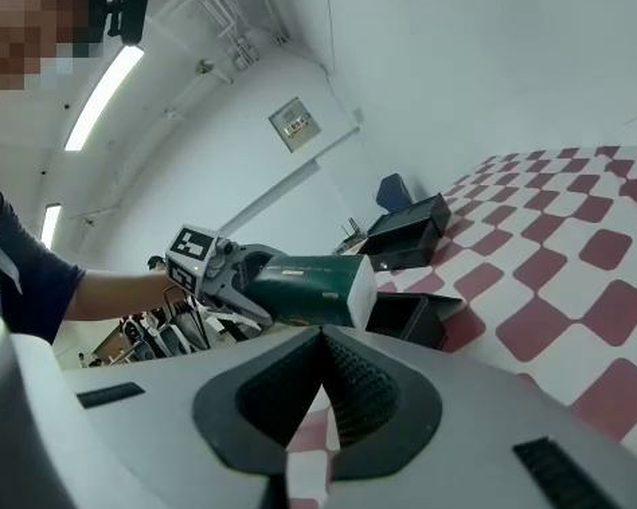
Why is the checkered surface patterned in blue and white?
The checkered pattern is actually a dull red and white, not blue and white.
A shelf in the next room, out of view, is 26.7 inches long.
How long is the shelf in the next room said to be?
26.7 inches
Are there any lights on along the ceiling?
Yes, long white lights are glowing on the ceiling.
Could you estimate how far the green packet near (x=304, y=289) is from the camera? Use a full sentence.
From where the picture was taken, the green packet near (x=304, y=289) is about 0.23 m away.
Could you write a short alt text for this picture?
A tilted wrist-camera view of a gripper over a checkered tabletop, with a person's arm, a second gripper holding a dark green object, and black boxes nearby.
